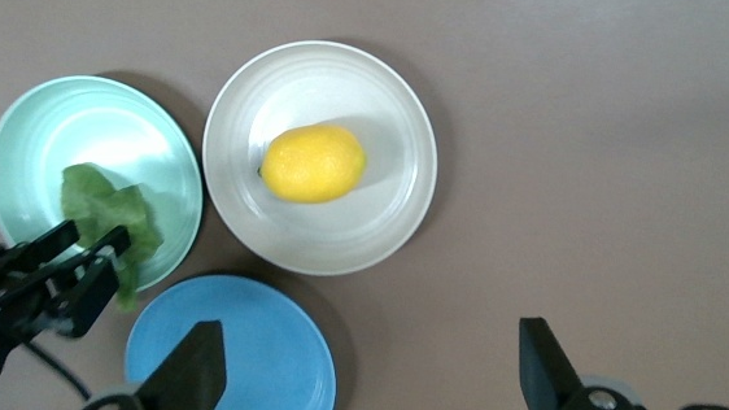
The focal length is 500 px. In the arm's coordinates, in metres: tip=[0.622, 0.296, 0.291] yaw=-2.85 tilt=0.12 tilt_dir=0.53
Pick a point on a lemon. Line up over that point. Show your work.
Lemon: pixel (315, 161)
Going straight down, the gripper lands at: (427, 170)
Error right in the picture: about -0.082 m
Error up in the picture: about 0.014 m
Picture right, in the arm's axes = (cos(yaw), sin(yaw)) = (cos(-2.85), sin(-2.85)) = (-0.958, -0.287)
Picture up, in the arm's axes = (-sin(yaw), cos(yaw)) = (0.287, -0.958)
Move = error right * picture right + error up * picture up = -0.082 * (-0.958, -0.287) + 0.014 * (0.287, -0.958) = (0.083, 0.010) m
Target = tip + move = (0.622, 0.296) + (0.083, 0.010) = (0.705, 0.306) m
Distance to move = sqrt(0.083^2 + 0.010^2) = 0.084 m
Lined up before the move (within 0.02 m)? 0.084 >= 0.02, so no
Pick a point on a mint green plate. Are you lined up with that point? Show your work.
Mint green plate: pixel (70, 121)
Going straight down, the gripper lands at: (427, 170)
Error right in the picture: about -0.330 m
Error up in the picture: about 0.039 m
Picture right, in the arm's axes = (cos(yaw), sin(yaw)) = (cos(-2.85), sin(-2.85)) = (-0.958, -0.287)
Picture up, in the arm's axes = (-sin(yaw), cos(yaw)) = (0.287, -0.958)
Move = error right * picture right + error up * picture up = -0.330 * (-0.958, -0.287) + 0.039 * (0.287, -0.958) = (0.327, 0.057) m
Target = tip + move = (0.622, 0.296) + (0.327, 0.057) = (0.949, 0.353) m
Distance to move = sqrt(0.327^2 + 0.057^2) = 0.332 m
Lined up (within 0.02 m)? 0.332 >= 0.02, so no
